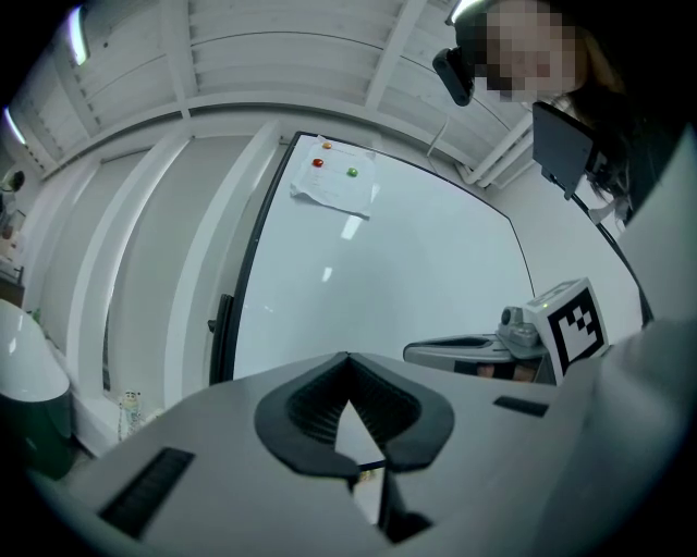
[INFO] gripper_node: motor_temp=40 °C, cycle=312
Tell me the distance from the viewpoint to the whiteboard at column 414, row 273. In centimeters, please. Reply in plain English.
About 37 cm.
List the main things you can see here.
Dark gripper jaws, a whiteboard with paper pinned to it, a black-and-white marker on another device, a person, window blinds and ceiling lights.
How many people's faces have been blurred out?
One
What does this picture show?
A wide-angle view from a gripper in a white room, with its dark jaws in front of a large whiteboard and a person with a blurred face at the upper right.
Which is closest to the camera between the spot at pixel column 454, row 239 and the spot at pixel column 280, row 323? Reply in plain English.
It looks like the spot at pixel column 280, row 323 is nearer.
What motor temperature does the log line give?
40 °C
